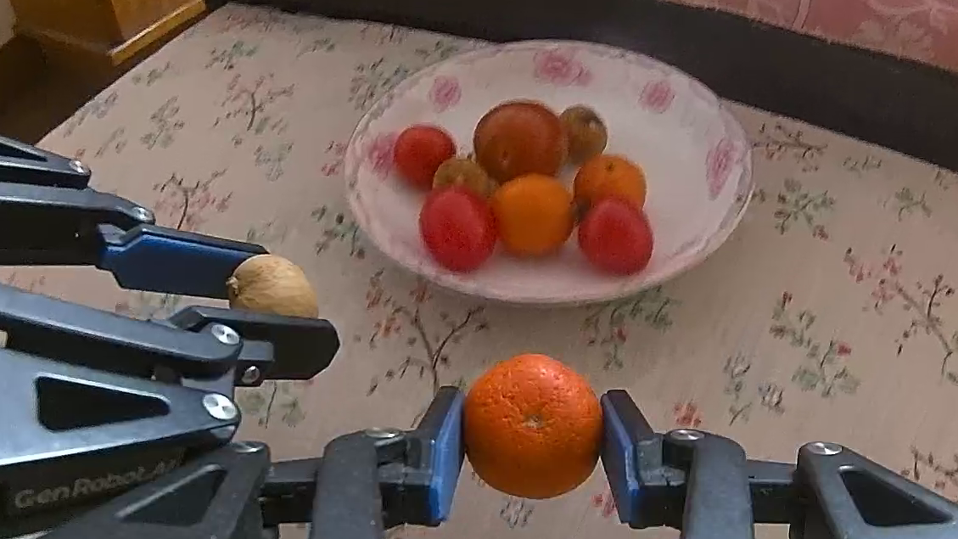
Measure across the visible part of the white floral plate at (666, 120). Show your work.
Physical span ≈ 17.4 cm
Edge pixels: (345, 173), (750, 173)
Span in pixels = 750 − 345 = 405 px
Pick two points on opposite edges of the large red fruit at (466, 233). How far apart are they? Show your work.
Physical span ≈ 3.4 cm
Edge pixels: (420, 210), (494, 247)
Span in pixels = √((494 − 420)² + (247 − 210)²) = 83 px
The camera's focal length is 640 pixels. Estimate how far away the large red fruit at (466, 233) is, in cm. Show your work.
Distance from the camera = focal length × physical span ÷ span in pixels = 640 × 3.4 ÷ 83 = 26.2 cm
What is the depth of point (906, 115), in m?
0.31
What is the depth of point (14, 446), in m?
0.06
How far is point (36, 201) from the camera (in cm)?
12.0
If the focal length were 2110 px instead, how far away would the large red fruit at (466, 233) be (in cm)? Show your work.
Distance from the camera = focal length × physical span ÷ span in pixels = 2110 × 3.4 ÷ 83 = 86.4 cm
